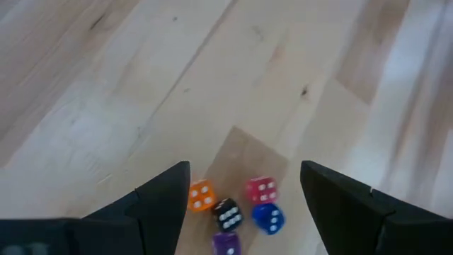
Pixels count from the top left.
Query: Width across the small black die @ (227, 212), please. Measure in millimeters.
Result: 14 mm
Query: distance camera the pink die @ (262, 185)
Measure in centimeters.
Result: 13.0 cm
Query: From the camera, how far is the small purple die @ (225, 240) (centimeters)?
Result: 12.2 cm
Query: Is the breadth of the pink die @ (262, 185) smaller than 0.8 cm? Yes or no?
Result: no
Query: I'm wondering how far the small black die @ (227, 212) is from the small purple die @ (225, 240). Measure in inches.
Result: 0.6 in
